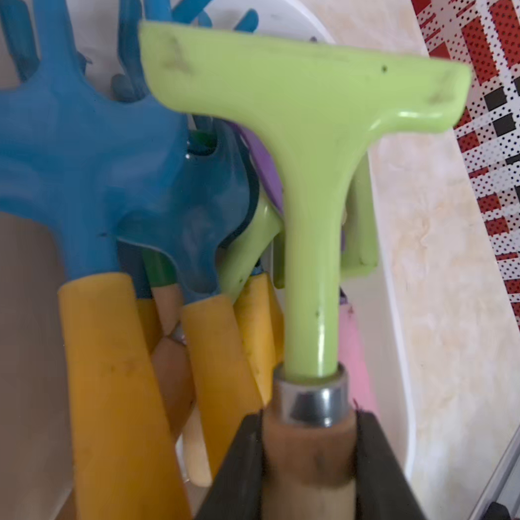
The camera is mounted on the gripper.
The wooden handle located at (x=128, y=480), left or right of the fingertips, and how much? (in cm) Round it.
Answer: left 4 centimetres
